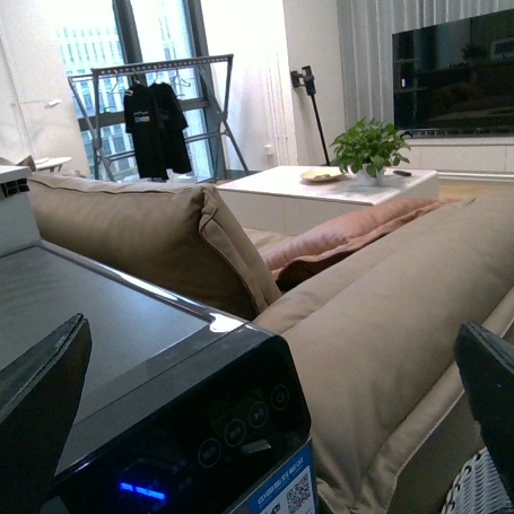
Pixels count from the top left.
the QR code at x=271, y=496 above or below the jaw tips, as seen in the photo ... below
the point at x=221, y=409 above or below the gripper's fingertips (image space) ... below
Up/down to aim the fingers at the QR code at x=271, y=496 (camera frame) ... down
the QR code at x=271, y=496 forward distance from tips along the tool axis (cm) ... 12.0
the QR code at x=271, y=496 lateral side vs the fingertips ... right
